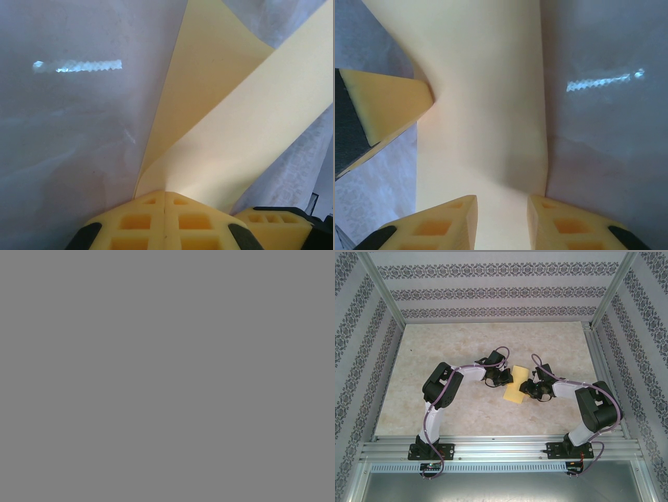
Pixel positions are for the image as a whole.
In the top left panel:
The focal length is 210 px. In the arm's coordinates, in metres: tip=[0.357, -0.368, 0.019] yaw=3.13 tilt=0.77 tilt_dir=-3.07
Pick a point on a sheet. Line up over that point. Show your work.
Sheet: at (224, 131)
Spot straight below the gripper: (161, 199)
Offset right in the image ≈ 0.043 m
Offset up in the image ≈ 0.022 m
Image right, in the arm's axes = (cos(yaw), sin(yaw)) = (cos(3.13), sin(3.13)) = (-1.000, 0.012)
Image up, in the arm's axes = (-sin(yaw), cos(yaw)) = (-0.012, -1.000)
Move = offset right × image right + offset up × image up = 0.043 × (-1.000, 0.012) + 0.022 × (-0.012, -1.000) = (-0.043, -0.021) m
Goal = tip + move = (0.357, -0.368) + (-0.043, -0.021) = (0.314, -0.389) m
Distance to move = √((-0.043)² + (-0.021)²) = 0.048 m
Lined up before the move (within 0.02 m)? 0.048 ≥ 0.02, so no
